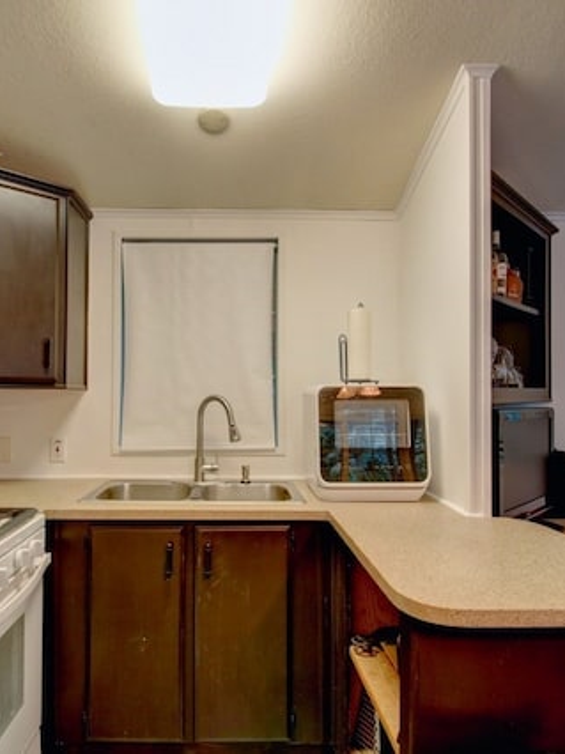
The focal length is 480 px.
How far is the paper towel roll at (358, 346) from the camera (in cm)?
171.9
